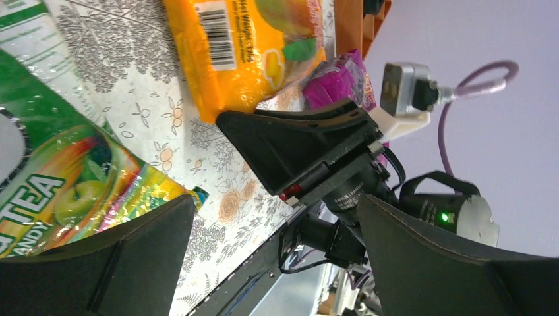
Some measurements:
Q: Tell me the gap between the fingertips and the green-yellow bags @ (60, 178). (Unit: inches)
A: 3.8
